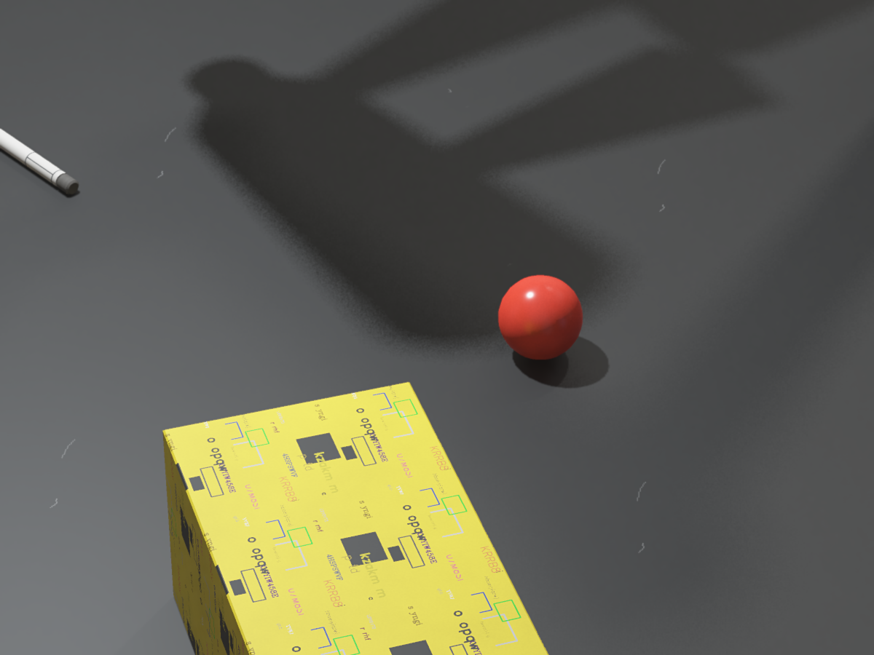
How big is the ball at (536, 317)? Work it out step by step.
True span ≈ 4.2 cm
Edges: (498, 317), (582, 317)
Apparent span = 582 - 498 = 84 px
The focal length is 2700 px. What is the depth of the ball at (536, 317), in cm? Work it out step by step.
Distance = focal length * true span / apparent span = 2700 * 4.2 / 84 = 135.0 cm
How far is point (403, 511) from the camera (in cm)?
113.5
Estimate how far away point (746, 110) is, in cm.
156.7
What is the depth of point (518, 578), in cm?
124.9
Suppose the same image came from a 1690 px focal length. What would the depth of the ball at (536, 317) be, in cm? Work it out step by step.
Distance = focal length * true span / apparent span = 1690 * 4.2 / 84 = 84.5 cm
